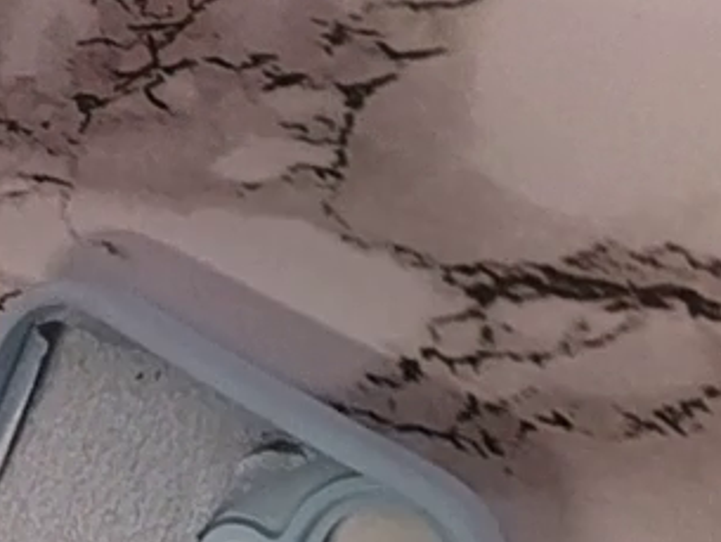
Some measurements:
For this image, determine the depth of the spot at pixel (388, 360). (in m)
0.099
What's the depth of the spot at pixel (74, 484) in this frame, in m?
0.108
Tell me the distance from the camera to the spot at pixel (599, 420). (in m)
0.092
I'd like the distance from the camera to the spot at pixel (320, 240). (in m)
0.103
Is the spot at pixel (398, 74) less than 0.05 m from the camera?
No.
